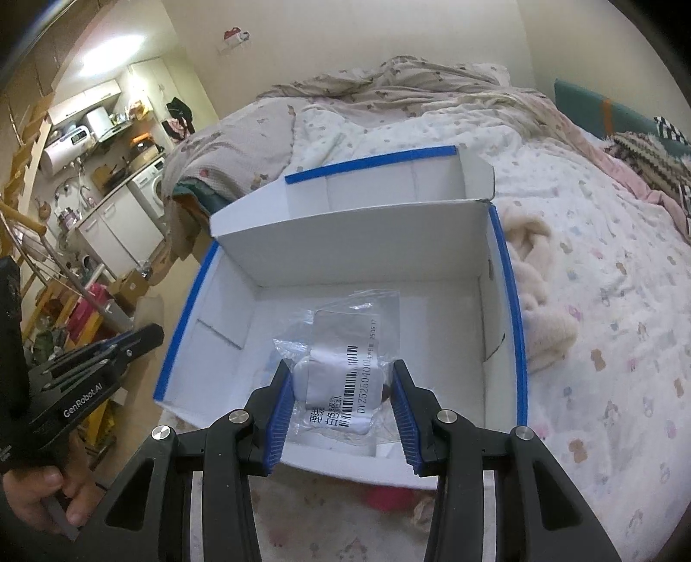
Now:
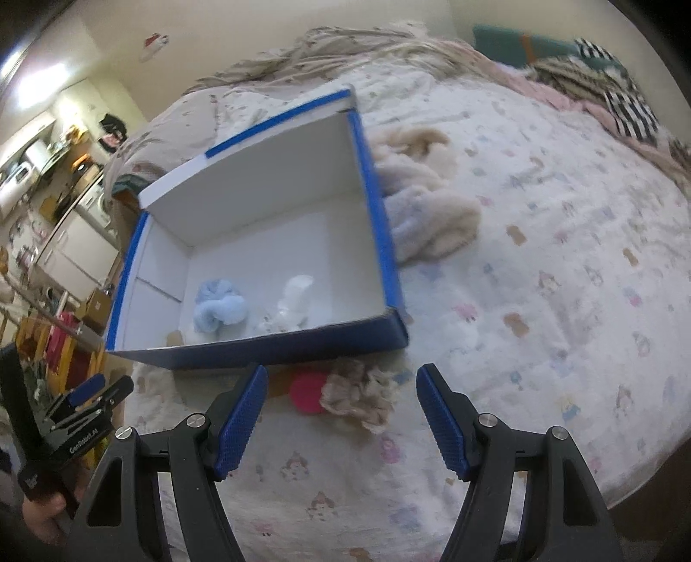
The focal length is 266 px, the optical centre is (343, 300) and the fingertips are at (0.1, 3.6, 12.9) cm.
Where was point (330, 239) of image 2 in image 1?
[431, 332]
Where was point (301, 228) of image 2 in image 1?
[399, 309]
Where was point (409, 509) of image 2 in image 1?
out of view
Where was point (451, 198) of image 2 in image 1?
[558, 320]
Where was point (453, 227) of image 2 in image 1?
[552, 349]
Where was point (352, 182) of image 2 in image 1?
[462, 270]
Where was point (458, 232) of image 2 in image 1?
[552, 353]
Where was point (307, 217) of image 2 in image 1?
[407, 298]
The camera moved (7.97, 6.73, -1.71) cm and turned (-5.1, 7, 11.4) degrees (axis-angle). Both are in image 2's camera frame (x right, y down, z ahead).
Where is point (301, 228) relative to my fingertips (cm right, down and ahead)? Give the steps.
Match in image 1: (399, 309)
Lens distortion: small
With the camera's turn undone = (399, 309) rotated by (5.1, -7, -11.4) degrees = (364, 278)
Shift in x = 364 − 301 = 63 px
Pixels from centre = 364 − 343 = 21 px
Depth = (focal length × move right − pixels from centre × move ahead) ÷ shift = (266 × 7.97 − 21 × (-1.71)) ÷ 63 = (2120.02 − (-35.91)) ÷ 63 = 2155.93 ÷ 63 = 34.2 cm
Right of the camera ≈ -5.6 cm
Down from the camera ≈ -9.5 cm
Offset = (right, down, depth) − fingertips = (-5.6, -9.5, 34.2) − (0.1, 3.6, 12.9) = (-5.7, -13.1, 21.3) cm
Between the fingers? no
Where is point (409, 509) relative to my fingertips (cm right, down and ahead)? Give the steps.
Match in image 1: out of view, so can't triangulate
Depth by eye ≈ 16.4 cm
Right of the camera ≈ 5.5 cm
Down from the camera ≈ 17.2 cm
Offset = (right, down, depth) − fingertips = (5.5, 17.2, 16.4) − (0.1, 3.6, 12.9) = (5.4, 13.6, 3.5) cm
Between the fingers? no
